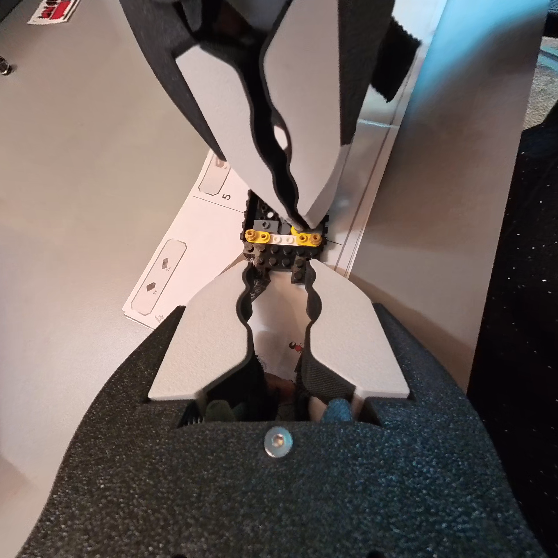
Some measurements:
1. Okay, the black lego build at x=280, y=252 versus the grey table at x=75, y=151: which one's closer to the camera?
the black lego build
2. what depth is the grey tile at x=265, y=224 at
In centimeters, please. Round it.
~15 cm
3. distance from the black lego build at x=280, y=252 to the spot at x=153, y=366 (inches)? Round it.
~4 in
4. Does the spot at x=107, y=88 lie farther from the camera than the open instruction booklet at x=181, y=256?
yep
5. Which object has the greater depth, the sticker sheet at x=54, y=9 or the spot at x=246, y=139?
the sticker sheet at x=54, y=9
